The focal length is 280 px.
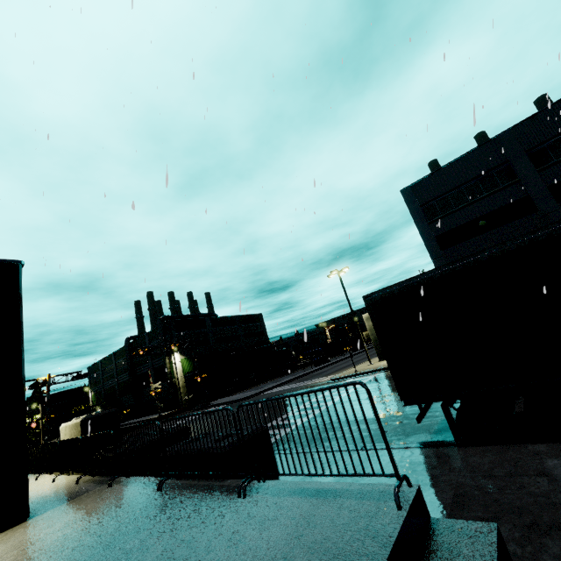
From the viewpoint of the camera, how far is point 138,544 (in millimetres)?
2963

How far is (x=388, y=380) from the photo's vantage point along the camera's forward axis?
58.3 feet

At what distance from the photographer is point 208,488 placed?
395 centimetres

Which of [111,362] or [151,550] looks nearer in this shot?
[151,550]

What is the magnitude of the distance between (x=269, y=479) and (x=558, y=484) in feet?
14.0

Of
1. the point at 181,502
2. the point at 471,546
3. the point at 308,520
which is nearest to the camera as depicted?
the point at 471,546

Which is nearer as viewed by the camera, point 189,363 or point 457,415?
point 457,415

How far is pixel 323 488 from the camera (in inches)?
118

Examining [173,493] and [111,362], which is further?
[111,362]

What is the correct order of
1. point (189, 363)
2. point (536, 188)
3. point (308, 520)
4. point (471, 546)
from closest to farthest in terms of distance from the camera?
point (471, 546) → point (308, 520) → point (536, 188) → point (189, 363)

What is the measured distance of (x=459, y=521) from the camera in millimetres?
2342

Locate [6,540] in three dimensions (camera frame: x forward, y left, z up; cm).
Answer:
(428, 418, -396)

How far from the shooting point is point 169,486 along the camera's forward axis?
4555 millimetres

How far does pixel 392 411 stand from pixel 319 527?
10074mm

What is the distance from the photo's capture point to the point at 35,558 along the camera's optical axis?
3.36 m

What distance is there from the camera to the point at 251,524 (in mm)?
2713

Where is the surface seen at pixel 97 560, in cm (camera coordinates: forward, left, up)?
(289, 188, -289)

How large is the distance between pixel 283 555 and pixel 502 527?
3.41m

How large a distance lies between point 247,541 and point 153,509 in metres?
2.09

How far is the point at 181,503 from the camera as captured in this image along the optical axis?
371 cm

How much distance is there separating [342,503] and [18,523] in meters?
6.08

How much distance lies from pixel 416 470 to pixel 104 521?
5.48 m

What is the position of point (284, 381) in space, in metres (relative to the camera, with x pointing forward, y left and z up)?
(37.97, -0.53, -13.70)
